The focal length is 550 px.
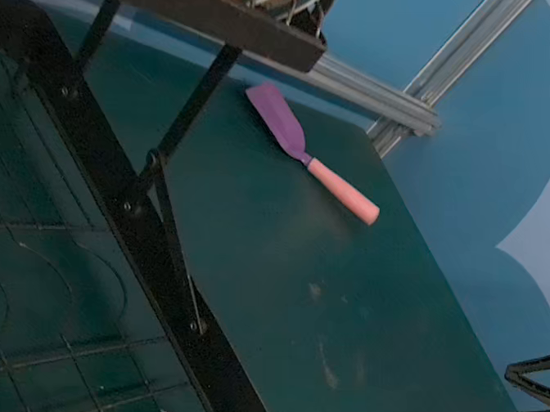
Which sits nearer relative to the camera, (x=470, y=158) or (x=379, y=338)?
(x=379, y=338)

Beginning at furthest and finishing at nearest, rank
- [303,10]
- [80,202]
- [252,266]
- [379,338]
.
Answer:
1. [379,338]
2. [252,266]
3. [80,202]
4. [303,10]

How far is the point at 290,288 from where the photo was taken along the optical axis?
57.9cm

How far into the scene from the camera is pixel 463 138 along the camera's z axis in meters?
0.896

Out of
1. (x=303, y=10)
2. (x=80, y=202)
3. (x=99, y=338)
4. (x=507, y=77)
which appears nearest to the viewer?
(x=303, y=10)

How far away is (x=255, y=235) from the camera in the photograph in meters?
0.601

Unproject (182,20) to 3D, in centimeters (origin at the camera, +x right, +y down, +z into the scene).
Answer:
(-3.1, -6.7, 27.2)

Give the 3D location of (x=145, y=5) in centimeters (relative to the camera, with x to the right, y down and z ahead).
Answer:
(-4.2, -6.7, 25.8)

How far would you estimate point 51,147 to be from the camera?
526 millimetres

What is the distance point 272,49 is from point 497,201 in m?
0.637

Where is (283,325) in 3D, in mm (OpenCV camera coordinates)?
(7, 106, 541)

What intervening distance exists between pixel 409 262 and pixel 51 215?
442 mm

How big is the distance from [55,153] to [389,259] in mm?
382

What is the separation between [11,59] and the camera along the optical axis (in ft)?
1.783

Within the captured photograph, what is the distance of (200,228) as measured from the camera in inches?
22.15

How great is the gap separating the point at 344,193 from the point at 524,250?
0.300 meters

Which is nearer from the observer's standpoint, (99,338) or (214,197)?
(99,338)

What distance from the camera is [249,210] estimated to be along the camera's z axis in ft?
2.034

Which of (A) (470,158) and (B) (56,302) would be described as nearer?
(B) (56,302)

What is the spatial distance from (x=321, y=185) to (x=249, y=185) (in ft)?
0.408

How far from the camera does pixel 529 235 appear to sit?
796 mm

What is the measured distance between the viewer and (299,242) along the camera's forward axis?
63.5 centimetres

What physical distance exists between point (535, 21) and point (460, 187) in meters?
0.253
